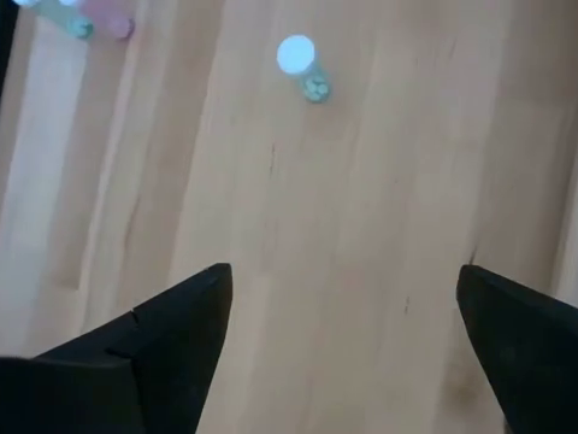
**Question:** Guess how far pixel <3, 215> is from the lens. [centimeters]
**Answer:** 41.5 cm.

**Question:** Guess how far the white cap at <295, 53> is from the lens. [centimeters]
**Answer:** 26.2 cm.

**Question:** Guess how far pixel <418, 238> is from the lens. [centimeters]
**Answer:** 28.6 cm.

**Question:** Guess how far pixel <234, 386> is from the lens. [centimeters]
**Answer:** 32.2 cm.

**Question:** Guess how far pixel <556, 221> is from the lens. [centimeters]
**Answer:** 25.8 cm.

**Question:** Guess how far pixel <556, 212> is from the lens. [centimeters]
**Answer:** 25.8 cm.

